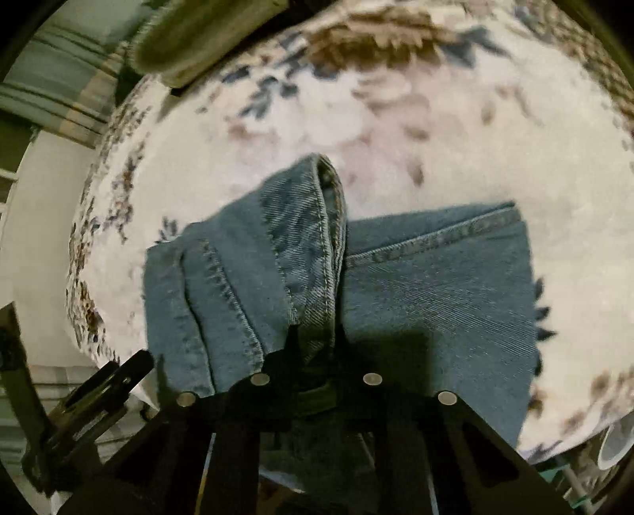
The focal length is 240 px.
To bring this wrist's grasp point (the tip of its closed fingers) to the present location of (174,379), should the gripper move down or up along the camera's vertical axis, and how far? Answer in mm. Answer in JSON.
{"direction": "down", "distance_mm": 79}

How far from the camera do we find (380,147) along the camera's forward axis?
16.2cm

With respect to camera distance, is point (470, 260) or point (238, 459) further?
point (470, 260)

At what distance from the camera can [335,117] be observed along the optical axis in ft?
0.587

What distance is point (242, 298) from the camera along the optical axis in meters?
0.167

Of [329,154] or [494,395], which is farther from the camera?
[329,154]

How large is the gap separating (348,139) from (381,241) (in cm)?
8.8

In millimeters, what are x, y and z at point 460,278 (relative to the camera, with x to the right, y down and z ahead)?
(85, 8, 130)

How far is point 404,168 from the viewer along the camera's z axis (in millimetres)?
154

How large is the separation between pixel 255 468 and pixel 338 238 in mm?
120

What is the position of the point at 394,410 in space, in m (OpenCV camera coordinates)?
(0.024, 0.046, 0.065)

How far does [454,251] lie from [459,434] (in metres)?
0.110

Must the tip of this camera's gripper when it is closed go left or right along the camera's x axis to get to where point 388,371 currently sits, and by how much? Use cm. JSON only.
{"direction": "right", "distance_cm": 4.2}

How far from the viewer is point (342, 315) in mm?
153

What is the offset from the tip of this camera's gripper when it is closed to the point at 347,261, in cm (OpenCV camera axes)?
(1.7, -3.9, 2.7)

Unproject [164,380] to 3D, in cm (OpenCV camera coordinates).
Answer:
(-16.7, 12.4, 20.4)

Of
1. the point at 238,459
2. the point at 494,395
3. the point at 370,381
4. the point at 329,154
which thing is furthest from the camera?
the point at 329,154

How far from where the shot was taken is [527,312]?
0.361ft

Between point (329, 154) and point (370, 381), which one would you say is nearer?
point (370, 381)

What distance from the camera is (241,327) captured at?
0.169m

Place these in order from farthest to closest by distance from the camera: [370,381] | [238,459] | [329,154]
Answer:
[329,154] > [370,381] > [238,459]

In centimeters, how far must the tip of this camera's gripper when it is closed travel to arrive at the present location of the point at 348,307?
3.2

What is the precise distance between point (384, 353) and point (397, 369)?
14 mm

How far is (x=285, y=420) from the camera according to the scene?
0.214 feet

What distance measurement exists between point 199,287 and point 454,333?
7.58 inches

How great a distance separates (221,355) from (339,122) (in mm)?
213

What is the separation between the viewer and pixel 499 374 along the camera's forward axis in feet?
0.365
